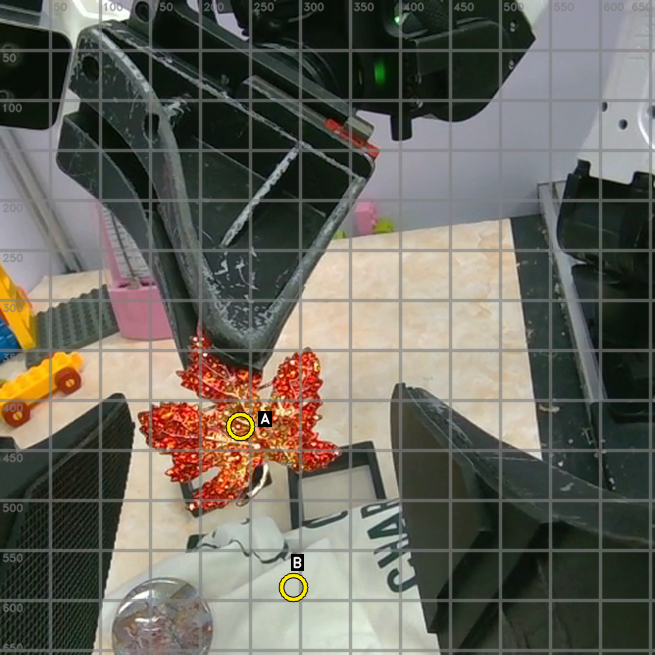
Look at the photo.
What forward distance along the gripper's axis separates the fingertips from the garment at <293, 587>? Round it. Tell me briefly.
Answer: 1 centimeter or so.
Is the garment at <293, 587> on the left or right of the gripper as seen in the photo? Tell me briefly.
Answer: Confirmed: right.
